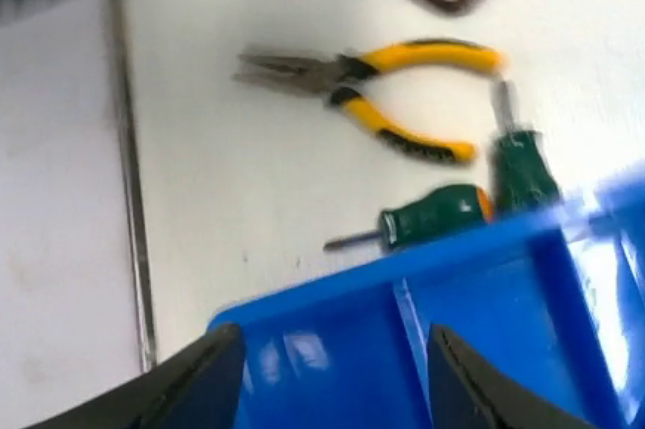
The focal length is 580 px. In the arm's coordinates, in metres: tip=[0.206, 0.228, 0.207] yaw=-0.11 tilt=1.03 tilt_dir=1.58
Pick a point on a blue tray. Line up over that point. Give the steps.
Blue tray: pixel (576, 295)
Spot straight below the gripper: (409, 346)
Gap right in the picture ≈ 0.089 m
Gap up in the picture ≈ 0.027 m
Picture right, in the arm's axes = (cos(yaw), sin(yaw)) = (cos(-0.11), sin(-0.11)) = (0.994, -0.110)
Picture up, in the arm's axes = (-sin(yaw), cos(yaw)) = (0.110, 0.994)
Move = gap right × picture right + gap up × picture up = 0.089 × (0.994, -0.110) + 0.027 × (0.110, 0.994) = (0.091, 0.017) m
New position = tip + move = (0.206, 0.228) + (0.091, 0.017) = (0.297, 0.245) m
Length of the move = √(0.091² + 0.017²) = 0.093 m
Already lined up (within 0.02 m)? 0.093 ≥ 0.02, so no
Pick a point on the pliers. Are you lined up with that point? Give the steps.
Pliers: pixel (309, 76)
Spot straight below the gripper: (409, 346)
Gap right in the picture ≈ -0.061 m
Gap up in the picture ≈ 0.165 m
Picture right, in the arm's axes = (cos(yaw), sin(yaw)) = (cos(-0.11), sin(-0.11)) = (0.994, -0.110)
Picture up, in the arm's axes = (-sin(yaw), cos(yaw)) = (0.110, 0.994)
Move = gap right × picture right + gap up × picture up = -0.061 × (0.994, -0.110) + 0.165 × (0.110, 0.994) = (-0.042, 0.171) m
New position = tip + move = (0.206, 0.228) + (-0.042, 0.171) = (0.164, 0.399) m
Length of the move = √((-0.042)² + 0.171²) = 0.176 m
Lined up (within 0.02 m)? 0.176 ≥ 0.02, so no
